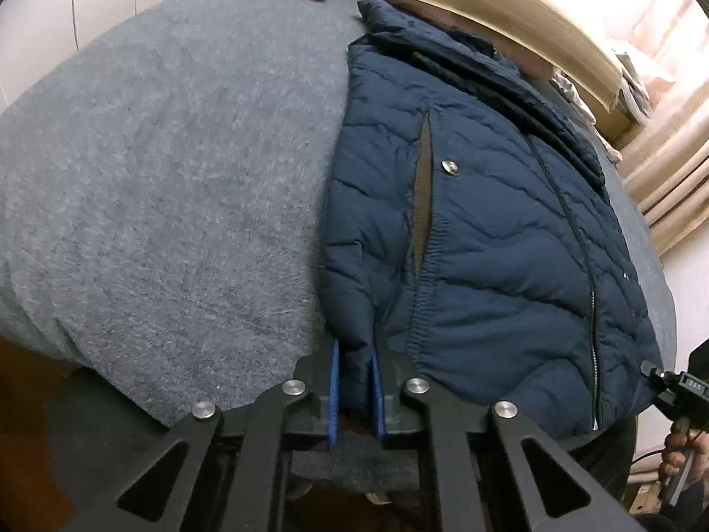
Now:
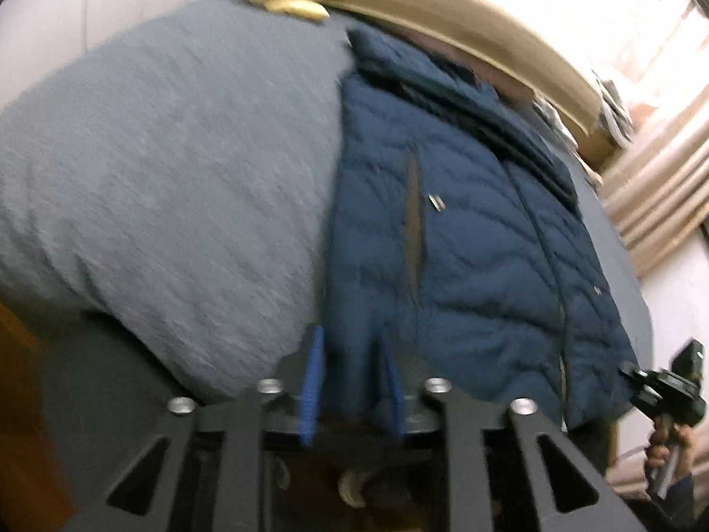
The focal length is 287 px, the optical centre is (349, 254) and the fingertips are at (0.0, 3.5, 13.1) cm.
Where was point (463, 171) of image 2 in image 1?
[481, 139]
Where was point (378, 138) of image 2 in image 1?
[387, 102]
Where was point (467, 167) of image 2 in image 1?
[486, 136]
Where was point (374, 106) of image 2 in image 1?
[384, 71]
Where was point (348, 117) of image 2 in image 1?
[354, 82]
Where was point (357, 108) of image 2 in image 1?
[364, 73]
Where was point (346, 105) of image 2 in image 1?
[352, 70]
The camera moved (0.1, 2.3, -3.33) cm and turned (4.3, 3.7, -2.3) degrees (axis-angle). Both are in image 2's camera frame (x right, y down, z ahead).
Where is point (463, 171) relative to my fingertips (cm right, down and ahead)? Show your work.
Match in image 1: (481, 139)
Lens distortion: too large to triangulate
Estimated depth ~ 24.9 cm
Right of the camera ~ 10.7 cm
Down from the camera ~ -7.9 cm
Offset = (right, down, depth) - fingertips = (10.7, -7.9, 24.9) - (0.0, 3.5, 13.1) = (10.7, -11.4, 11.8) cm
Between the fingers? no
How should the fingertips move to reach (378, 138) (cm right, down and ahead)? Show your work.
Match in image 1: (387, 102)
Lens distortion: too large to triangulate
Estimated depth ~ 23.2 cm
Right of the camera ~ 2.5 cm
Down from the camera ~ -10.0 cm
Offset = (right, down, depth) - fingertips = (2.5, -10.0, 23.2) - (0.0, 3.5, 13.1) = (2.5, -13.5, 10.1) cm
Between the fingers? no
